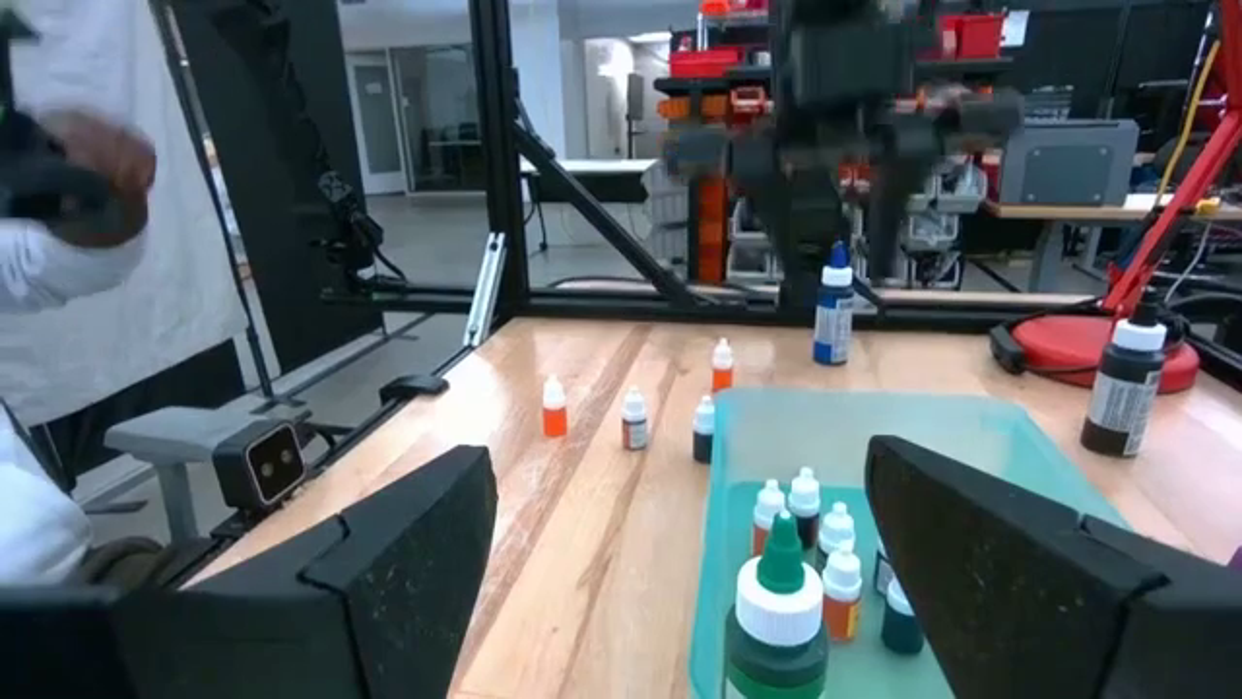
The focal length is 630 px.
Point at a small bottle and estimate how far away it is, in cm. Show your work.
Pixel: (843, 571)
Endpoints: (842, 546), (842, 641)
Size in the image = 641 − 546 = 95 px
Real size ≈ 4.6 cm
Distance from the camera = focal length × real size ÷ size in the image = 630 × 4.6 ÷ 95 = 30.5 cm
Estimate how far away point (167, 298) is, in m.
2.09
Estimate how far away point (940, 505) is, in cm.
8.5
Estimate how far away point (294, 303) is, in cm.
262.1
